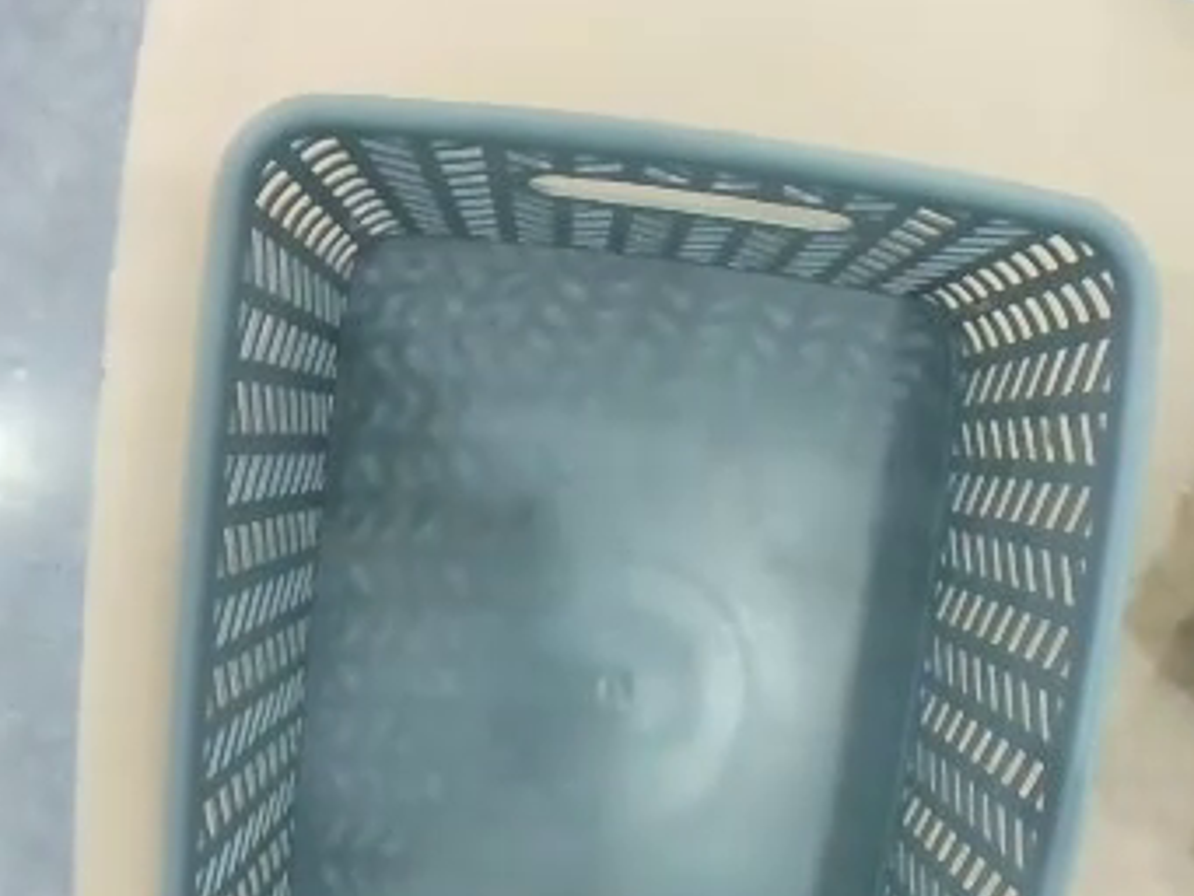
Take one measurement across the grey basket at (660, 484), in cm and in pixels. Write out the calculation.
Real span: about 21.9 cm
Edges: (182, 675), (1085, 759)
Span in the image = sqrt((1085 - 182)^2 + (759 - 675)^2) = 907 px
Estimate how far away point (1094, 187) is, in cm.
38.6
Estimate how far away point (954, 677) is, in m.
0.376
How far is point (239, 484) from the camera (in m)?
0.308
